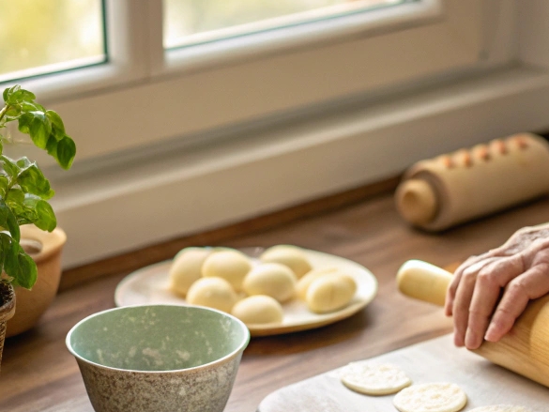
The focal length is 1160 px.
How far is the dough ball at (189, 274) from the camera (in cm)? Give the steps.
Edges: (205, 247), (181, 297)
Physical size ≈ 6.4 cm
Size in the image = √((205 − 181)² + (297 − 247)²) = 55 px
Distance = focal length × physical size / size in the image = 1160 × 6.4 / 55 = 135.0 cm
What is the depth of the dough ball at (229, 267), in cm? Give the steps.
Edges: (206, 258), (246, 274)
Physical size ≈ 5.1 cm
Size in the image = √((246 − 206)² + (274 − 258)²) = 43 px
Distance = focal length × physical size / size in the image = 1160 × 5.1 / 43 = 137.6 cm
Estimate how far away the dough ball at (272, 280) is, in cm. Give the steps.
Edges: (242, 282), (296, 282)
Physical size ≈ 6.1 cm
Size in the image = 296 − 242 = 54 px
Distance = focal length × physical size / size in the image = 1160 × 6.1 / 54 = 131.0 cm
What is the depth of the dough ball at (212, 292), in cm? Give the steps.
Edges: (189, 289), (238, 300)
Physical size ≈ 5.6 cm
Size in the image = √((238 − 189)² + (300 − 289)²) = 50 px
Distance = focal length × physical size / size in the image = 1160 × 5.6 / 50 = 129.9 cm
